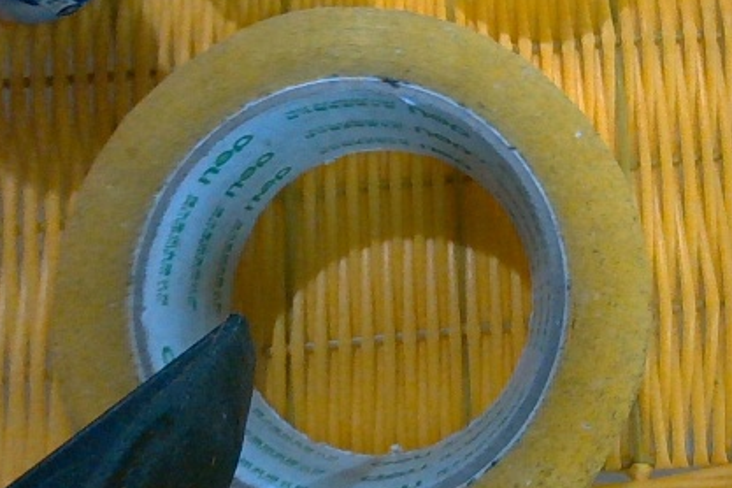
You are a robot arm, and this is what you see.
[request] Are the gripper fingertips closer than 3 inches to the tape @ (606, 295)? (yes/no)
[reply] Yes.
